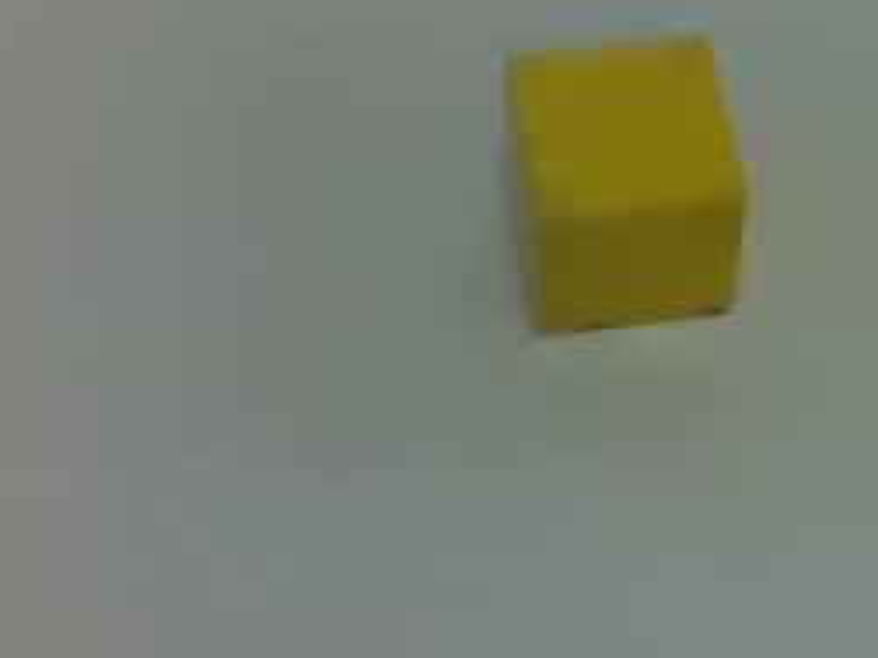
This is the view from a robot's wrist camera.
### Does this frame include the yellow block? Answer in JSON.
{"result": true}

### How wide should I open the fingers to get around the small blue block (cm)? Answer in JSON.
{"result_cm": null}

